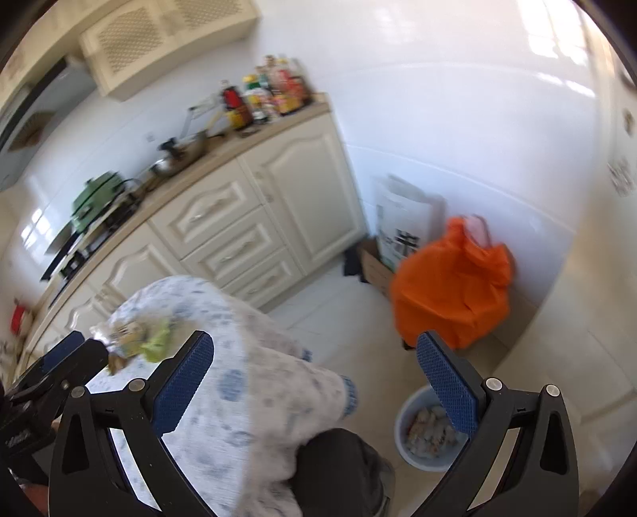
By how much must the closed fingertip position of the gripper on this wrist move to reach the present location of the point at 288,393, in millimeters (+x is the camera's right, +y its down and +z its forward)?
(-31, 125, 140)

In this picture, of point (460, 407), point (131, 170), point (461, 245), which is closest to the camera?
point (460, 407)

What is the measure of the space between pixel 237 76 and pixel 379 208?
42.75 inches

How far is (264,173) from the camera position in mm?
869

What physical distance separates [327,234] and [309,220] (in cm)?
13.5

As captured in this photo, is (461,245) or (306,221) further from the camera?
(306,221)

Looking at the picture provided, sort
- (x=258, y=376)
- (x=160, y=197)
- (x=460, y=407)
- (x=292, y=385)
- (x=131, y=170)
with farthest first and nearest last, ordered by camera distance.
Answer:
1. (x=131, y=170)
2. (x=160, y=197)
3. (x=292, y=385)
4. (x=258, y=376)
5. (x=460, y=407)

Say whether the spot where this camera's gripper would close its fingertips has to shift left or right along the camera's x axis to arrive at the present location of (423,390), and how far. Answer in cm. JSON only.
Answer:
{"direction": "right", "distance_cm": 28.4}

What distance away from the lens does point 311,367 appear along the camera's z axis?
0.346 meters

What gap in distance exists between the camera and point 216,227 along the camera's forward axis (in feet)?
2.902

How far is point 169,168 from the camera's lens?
837mm

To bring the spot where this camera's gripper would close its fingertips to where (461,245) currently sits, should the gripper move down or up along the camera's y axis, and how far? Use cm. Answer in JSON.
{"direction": "up", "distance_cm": 7.9}

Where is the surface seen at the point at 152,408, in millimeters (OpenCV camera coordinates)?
(-50, 46, 54)

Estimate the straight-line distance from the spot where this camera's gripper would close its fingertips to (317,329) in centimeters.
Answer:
99.7

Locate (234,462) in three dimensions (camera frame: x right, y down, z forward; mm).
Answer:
(-76, 197, 172)

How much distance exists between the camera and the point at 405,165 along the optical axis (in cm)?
71.8

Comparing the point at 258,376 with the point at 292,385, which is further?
the point at 292,385

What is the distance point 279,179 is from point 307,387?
786mm

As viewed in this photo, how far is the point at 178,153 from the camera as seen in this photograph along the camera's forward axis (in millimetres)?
800

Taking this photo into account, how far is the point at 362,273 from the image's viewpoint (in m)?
1.172

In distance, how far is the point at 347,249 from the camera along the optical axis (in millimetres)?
1283

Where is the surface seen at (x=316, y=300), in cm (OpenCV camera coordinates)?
(1.7, 19.3, 120.4)

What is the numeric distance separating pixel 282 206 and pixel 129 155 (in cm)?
94.1

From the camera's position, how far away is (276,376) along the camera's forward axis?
0.273 m

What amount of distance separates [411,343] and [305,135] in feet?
2.661

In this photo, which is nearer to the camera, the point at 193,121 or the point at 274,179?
the point at 274,179

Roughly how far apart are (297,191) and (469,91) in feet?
2.443
